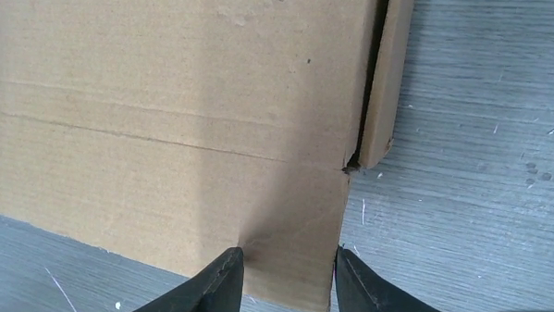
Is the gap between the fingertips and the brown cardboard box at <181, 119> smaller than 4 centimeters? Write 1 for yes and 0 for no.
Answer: 0
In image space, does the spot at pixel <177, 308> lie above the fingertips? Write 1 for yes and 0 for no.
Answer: 0
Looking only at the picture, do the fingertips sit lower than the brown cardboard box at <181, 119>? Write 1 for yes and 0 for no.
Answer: 1
